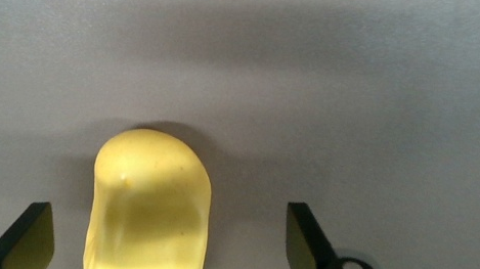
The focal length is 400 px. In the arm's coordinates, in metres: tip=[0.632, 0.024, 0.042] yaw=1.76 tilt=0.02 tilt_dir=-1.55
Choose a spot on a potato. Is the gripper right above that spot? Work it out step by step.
Potato: pixel (147, 223)
Where the gripper would land: (170, 228)
Error right in the picture ≈ -0.008 m
Error up in the picture ≈ 0.007 m
Picture right, in the arm's axes = (cos(yaw), sin(yaw)) = (cos(1.76), sin(1.76)) = (-0.188, 0.982)
Picture up, in the arm's axes = (-sin(yaw), cos(yaw)) = (-0.982, -0.188)
Move = error right * picture right + error up * picture up = -0.008 * (-0.188, 0.982) + 0.007 * (-0.982, -0.188) = (-0.005, -0.009) m
Target = tip + move = (0.632, 0.024) + (-0.005, -0.009) = (0.627, 0.015) m
Length of the move = sqrt((-0.005)^2 + (-0.009)^2) = 0.010 m
Lined up (within 0.02 m)? 0.010 < 0.02, so yes
